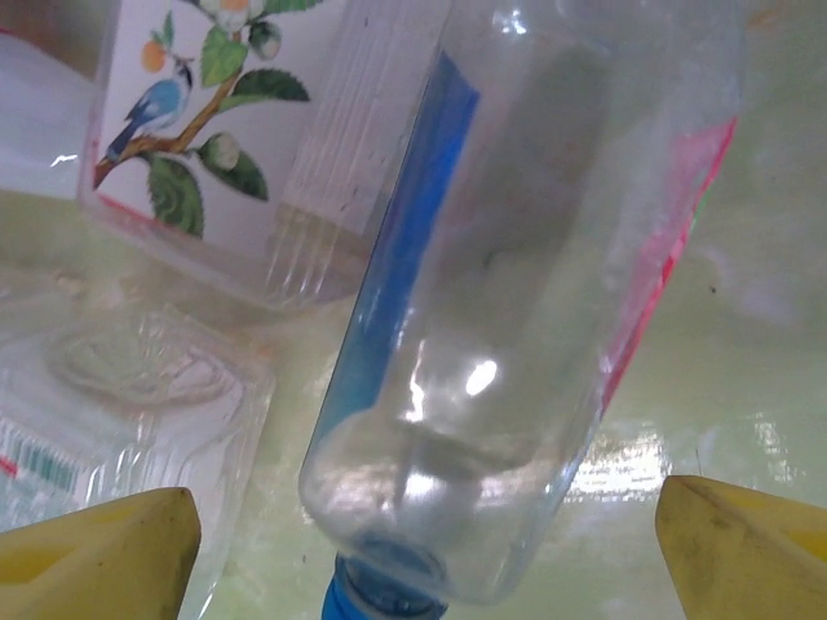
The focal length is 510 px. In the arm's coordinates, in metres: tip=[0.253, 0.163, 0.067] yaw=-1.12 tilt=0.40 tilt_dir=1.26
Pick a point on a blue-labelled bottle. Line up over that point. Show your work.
Blue-labelled bottle: at (575, 122)
Going straight down, the gripper lands at: (475, 416)
Gap right in the picture ≈ 0.024 m
Gap up in the picture ≈ 0.076 m
Picture right, in the arm's axes = (cos(yaw), sin(yaw)) = (cos(-1.12), sin(-1.12)) = (0.436, -0.900)
Picture up, in the arm's axes = (-sin(yaw), cos(yaw)) = (0.900, 0.436)
Move = gap right × picture right + gap up × picture up = 0.024 × (0.436, -0.900) + 0.076 × (0.900, 0.436) = (0.079, 0.012) m
Target = tip + move = (0.253, 0.163) + (0.079, 0.012) = (0.332, 0.175) m
Length of the move = √(0.079² + 0.012²) = 0.080 m
Lined up before moving (within 0.02 m)? 0.080 ≥ 0.02, so no
